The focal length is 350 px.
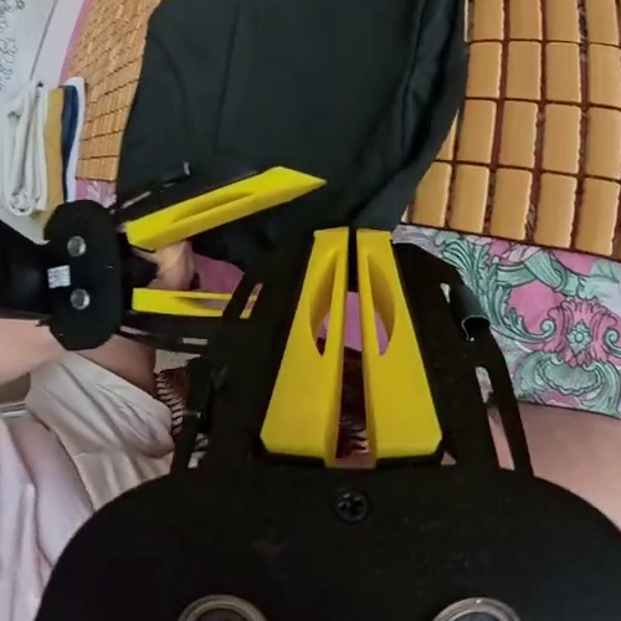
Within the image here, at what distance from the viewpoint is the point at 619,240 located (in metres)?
0.145

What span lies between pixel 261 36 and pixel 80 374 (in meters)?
0.515

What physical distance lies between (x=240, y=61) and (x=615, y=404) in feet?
1.377

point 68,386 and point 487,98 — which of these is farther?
point 68,386

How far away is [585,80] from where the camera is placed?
0.134 metres

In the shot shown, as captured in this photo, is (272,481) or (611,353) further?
(611,353)

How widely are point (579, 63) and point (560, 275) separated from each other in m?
0.135

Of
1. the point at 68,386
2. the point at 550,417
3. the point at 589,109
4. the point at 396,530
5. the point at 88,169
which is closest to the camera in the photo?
the point at 396,530

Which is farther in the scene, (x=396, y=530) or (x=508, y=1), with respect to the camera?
(x=508, y=1)

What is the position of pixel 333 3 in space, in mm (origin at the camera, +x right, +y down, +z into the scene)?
(12, -253, 215)

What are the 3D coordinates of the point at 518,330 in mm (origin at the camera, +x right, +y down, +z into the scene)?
(130, 18, 197)

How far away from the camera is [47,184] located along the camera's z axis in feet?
2.194

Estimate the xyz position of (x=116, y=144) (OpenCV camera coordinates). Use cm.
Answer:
(-35.5, -27.2, 52.2)

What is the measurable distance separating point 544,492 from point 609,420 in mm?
218

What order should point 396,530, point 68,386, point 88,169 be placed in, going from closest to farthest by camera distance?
point 396,530
point 68,386
point 88,169

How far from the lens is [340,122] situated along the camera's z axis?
23.4 cm

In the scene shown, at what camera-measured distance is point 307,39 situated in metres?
0.236

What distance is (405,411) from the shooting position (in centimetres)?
6.8

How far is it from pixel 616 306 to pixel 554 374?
6.0 cm

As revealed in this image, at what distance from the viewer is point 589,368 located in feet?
0.570

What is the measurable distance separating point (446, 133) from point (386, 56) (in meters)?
0.078

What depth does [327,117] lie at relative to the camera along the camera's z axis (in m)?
0.240

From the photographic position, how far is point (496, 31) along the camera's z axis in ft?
0.520
